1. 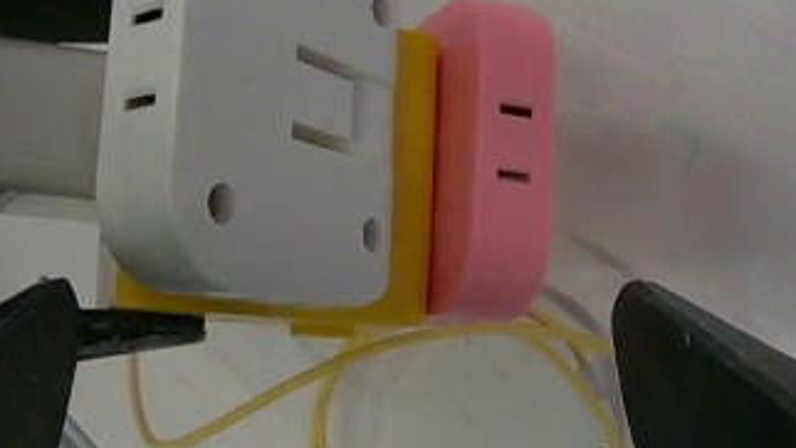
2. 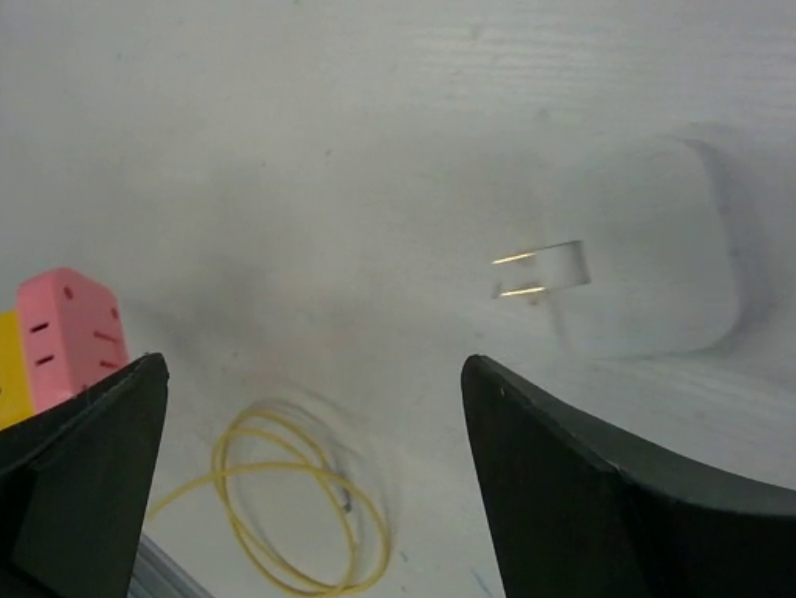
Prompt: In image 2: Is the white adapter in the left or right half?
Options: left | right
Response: right

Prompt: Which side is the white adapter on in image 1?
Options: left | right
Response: left

